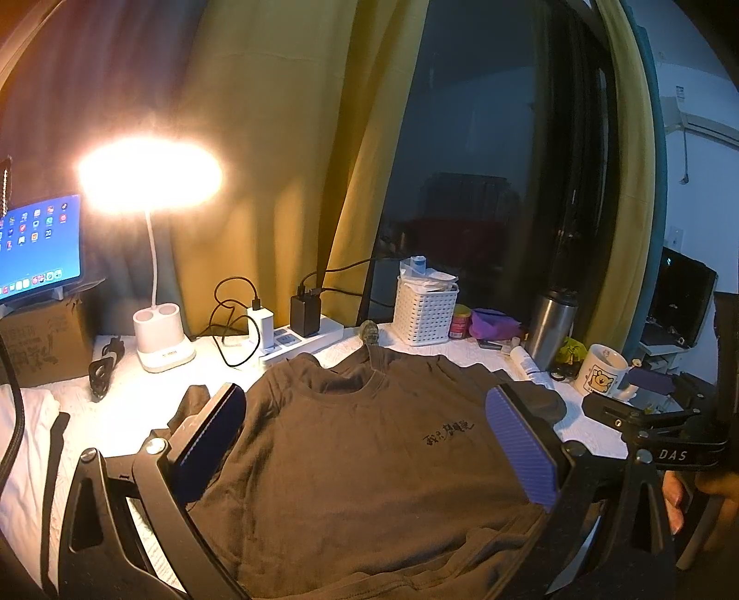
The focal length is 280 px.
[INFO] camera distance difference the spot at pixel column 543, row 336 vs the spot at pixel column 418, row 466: 6.8 inches
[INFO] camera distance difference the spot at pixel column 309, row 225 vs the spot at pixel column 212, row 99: 7.2 inches
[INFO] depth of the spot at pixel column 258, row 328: 16.2 inches
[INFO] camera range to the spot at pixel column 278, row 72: 11.4 inches
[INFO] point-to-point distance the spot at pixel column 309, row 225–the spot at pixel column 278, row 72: 10.3 inches
